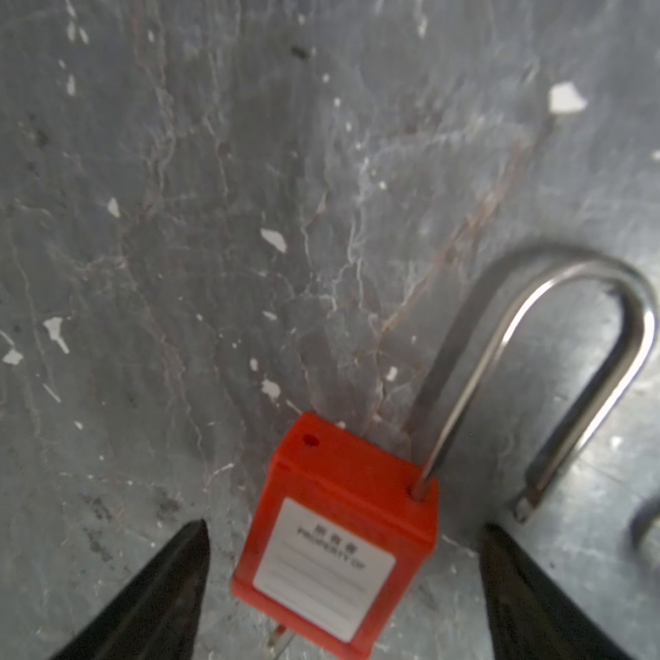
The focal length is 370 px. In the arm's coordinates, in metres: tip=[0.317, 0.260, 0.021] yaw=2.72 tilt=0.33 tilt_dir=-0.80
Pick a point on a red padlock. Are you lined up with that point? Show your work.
Red padlock: pixel (354, 474)
Where the gripper would land: (340, 542)
Error right in the image ≈ 0.004 m
Error up in the image ≈ 0.023 m
Image right, in the arm's axes = (cos(yaw), sin(yaw)) = (cos(2.72), sin(2.72)) = (-0.912, 0.409)
Image up, in the arm's axes = (-sin(yaw), cos(yaw)) = (-0.409, -0.912)
Move = error right * image right + error up * image up = 0.004 * (-0.912, 0.409) + 0.023 * (-0.409, -0.912) = (-0.013, -0.019) m
New position = tip + move = (0.317, 0.260) + (-0.013, -0.019) = (0.304, 0.241) m
Distance to move = sqrt((-0.013)^2 + (-0.019)^2) = 0.023 m
Lined up (within 0.02 m)? 0.023 >= 0.02, so no
